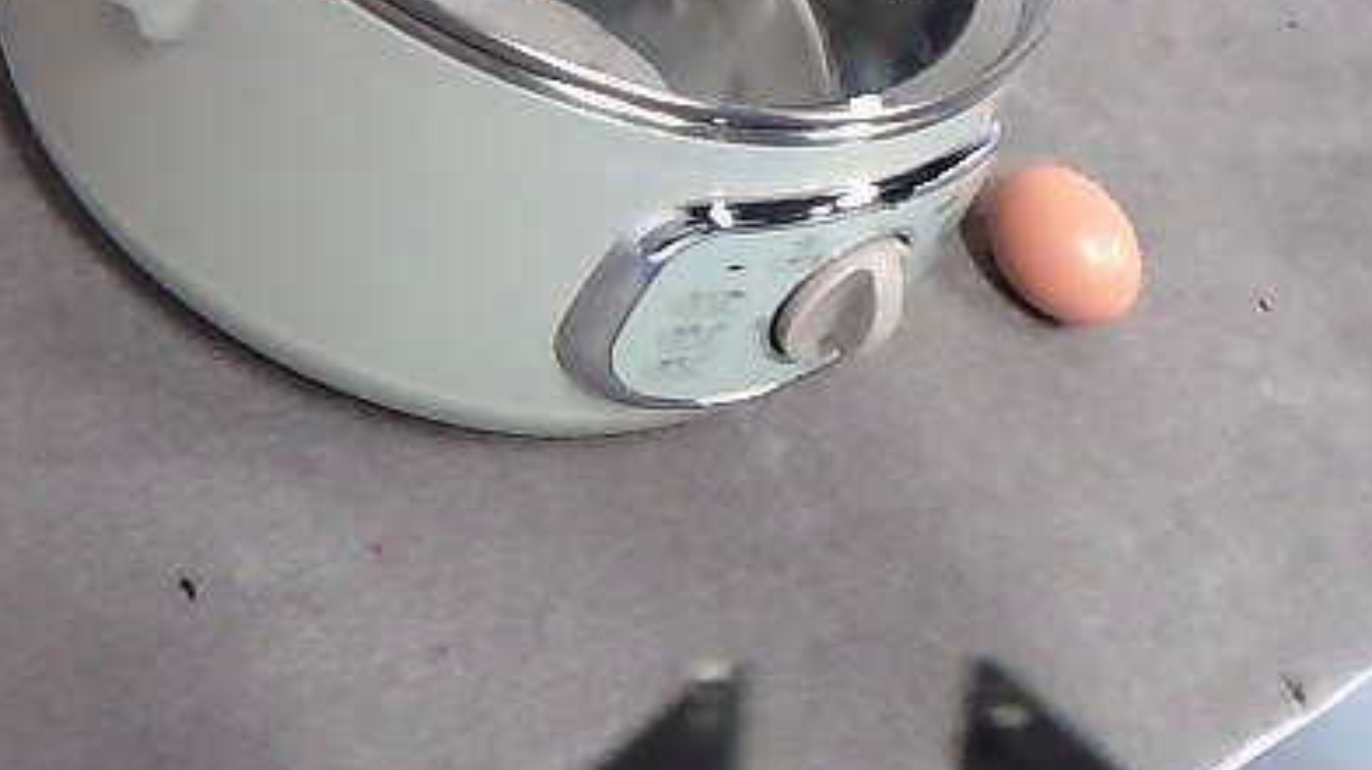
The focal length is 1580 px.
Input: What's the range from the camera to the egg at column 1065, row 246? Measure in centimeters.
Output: Depth: 52.1 centimeters.
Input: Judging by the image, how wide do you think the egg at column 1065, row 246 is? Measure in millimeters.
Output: I'd put it at 49 millimeters.
